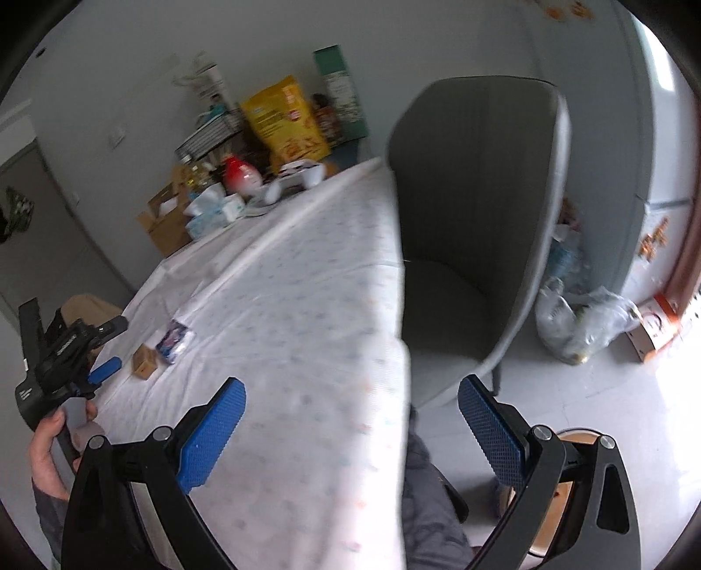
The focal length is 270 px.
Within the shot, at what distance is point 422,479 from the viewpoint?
0.198 metres

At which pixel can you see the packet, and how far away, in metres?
[175, 341], 0.294 metres

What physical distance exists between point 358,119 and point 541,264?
2.409ft

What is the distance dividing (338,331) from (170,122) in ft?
3.943

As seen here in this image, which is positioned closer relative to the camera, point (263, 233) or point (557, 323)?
point (263, 233)

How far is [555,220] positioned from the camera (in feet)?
0.853

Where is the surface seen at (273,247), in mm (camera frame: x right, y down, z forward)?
(-121, -83, 404)

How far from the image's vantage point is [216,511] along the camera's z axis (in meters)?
0.148

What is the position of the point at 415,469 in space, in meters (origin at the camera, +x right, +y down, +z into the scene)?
(0.060, 0.154, 0.206)

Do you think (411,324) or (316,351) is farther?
(411,324)

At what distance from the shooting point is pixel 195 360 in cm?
28.7

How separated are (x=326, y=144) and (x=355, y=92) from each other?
8.59 inches

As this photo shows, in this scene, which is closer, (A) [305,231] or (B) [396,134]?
(A) [305,231]

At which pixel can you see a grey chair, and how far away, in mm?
(473, 219), 479 mm

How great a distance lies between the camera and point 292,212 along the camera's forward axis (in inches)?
16.70

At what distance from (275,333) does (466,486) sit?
2.512 ft

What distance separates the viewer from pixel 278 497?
0.149 metres

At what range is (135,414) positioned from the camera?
259mm

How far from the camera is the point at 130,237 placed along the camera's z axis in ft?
3.875
